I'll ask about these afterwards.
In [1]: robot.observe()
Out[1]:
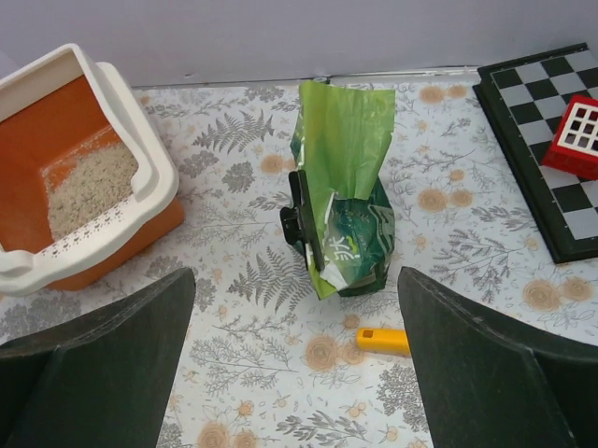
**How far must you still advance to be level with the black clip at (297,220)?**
0.147 metres

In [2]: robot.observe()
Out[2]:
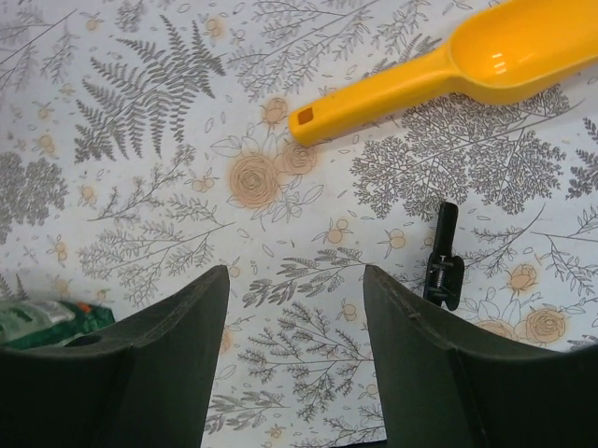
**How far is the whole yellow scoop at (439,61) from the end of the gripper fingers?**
0.165 metres

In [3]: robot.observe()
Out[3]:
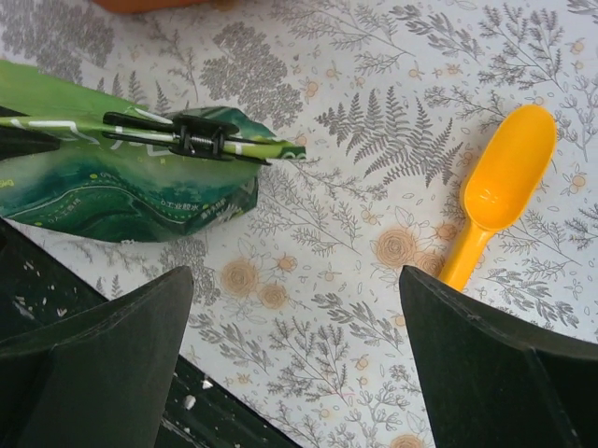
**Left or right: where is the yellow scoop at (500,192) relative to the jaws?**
right

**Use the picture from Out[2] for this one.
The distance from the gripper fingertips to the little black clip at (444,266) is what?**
0.133 metres

